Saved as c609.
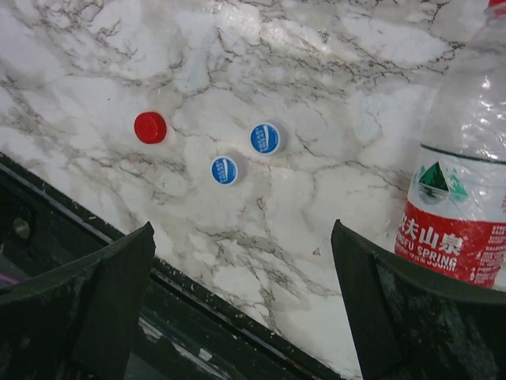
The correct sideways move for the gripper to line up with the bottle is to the right.
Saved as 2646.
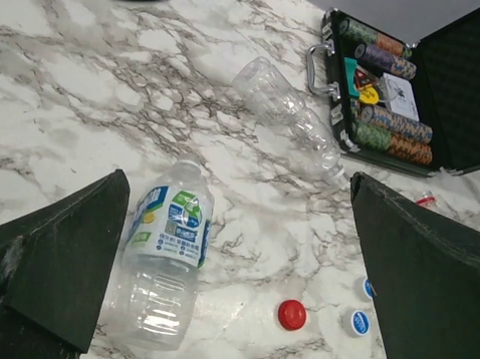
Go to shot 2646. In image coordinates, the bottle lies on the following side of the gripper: left.
